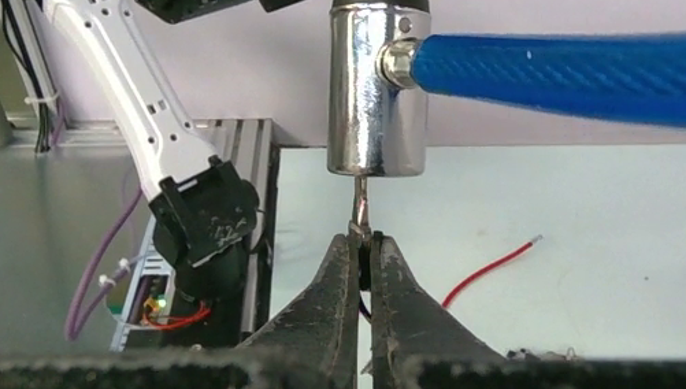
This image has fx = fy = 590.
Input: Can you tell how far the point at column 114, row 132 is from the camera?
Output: 0.824 m
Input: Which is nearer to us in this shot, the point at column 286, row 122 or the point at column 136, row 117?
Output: the point at column 136, row 117
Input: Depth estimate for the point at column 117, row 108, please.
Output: 0.503 m
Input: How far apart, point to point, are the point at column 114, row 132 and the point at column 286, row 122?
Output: 0.238 m
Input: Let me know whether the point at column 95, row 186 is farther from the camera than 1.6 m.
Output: no
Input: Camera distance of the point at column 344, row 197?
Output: 0.731 m
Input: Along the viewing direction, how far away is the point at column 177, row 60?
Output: 0.796 m
